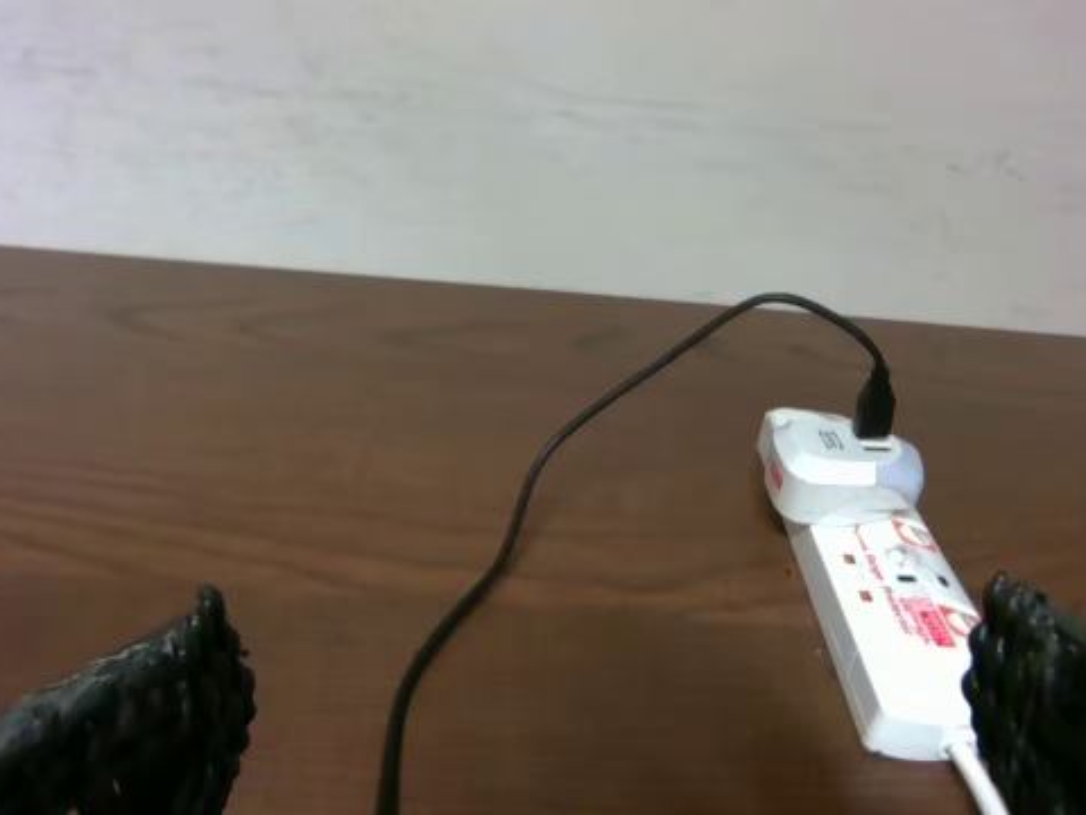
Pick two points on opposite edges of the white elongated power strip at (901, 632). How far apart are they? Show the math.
Physical span ~ 15.9 cm
Edge pixels: (821, 414), (948, 758)
Span in pixels = sqrt((948 - 821)**2 + (758 - 414)**2) = 367 px
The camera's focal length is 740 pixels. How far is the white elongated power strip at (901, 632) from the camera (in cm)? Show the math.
Distance = focal length * physical span / span in pixels = 740 * 15.9 / 367 = 32.1 cm
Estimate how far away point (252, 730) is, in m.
0.268
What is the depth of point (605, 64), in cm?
53.7
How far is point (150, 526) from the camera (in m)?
0.355
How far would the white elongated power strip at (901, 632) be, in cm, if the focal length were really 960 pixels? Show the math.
Distance = focal length * physical span / span in pixels = 960 * 15.9 / 367 = 41.6 cm
